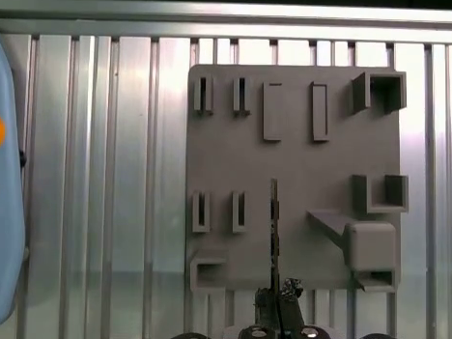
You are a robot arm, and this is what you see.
Before the grasp: does the grey holder tray fit within a 0.27 m grip aperture?
yes
